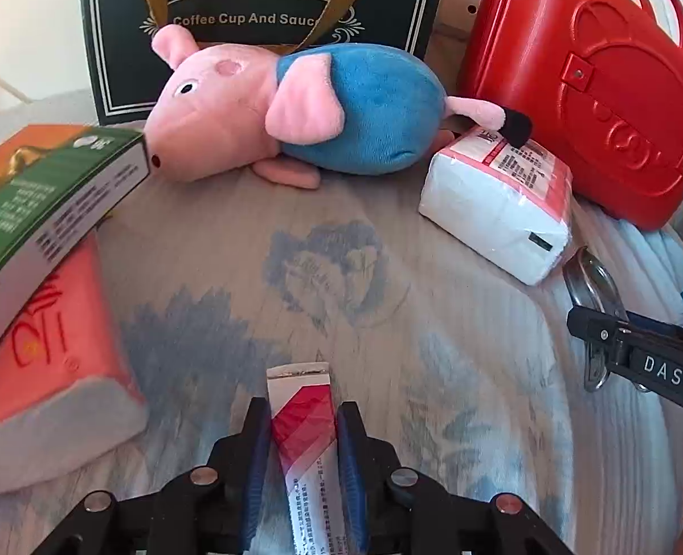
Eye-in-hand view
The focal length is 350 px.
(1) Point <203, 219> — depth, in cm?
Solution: About 17.9 centimetres.
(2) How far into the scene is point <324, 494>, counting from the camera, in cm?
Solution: Maybe 9.8 centimetres.
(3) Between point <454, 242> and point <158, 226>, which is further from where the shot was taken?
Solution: That's point <454, 242>.
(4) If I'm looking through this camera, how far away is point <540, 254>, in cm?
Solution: Looks like 17.7 centimetres.
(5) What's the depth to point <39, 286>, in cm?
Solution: The depth is 7.9 centimetres.
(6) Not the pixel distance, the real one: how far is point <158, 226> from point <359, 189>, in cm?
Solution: roughly 12.2 centimetres
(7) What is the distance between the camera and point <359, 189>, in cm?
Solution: It's 21.8 centimetres away.
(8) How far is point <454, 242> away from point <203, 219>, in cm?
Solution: It comes to 14.4 centimetres.
